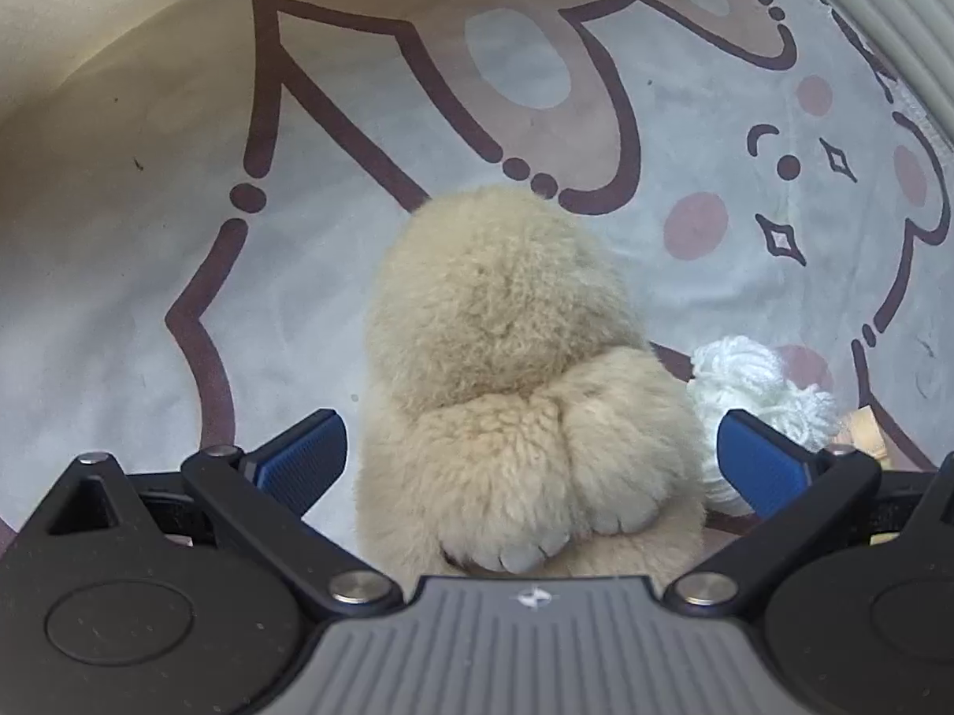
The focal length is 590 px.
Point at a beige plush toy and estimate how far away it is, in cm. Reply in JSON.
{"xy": [503, 303], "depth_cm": 14.8}
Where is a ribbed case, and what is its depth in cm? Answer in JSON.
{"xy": [926, 19], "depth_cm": 36.0}
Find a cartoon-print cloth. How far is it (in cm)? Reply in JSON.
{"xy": [102, 334], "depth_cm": 16.9}
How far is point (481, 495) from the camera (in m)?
0.141
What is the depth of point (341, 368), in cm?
19.8
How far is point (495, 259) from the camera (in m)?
0.150
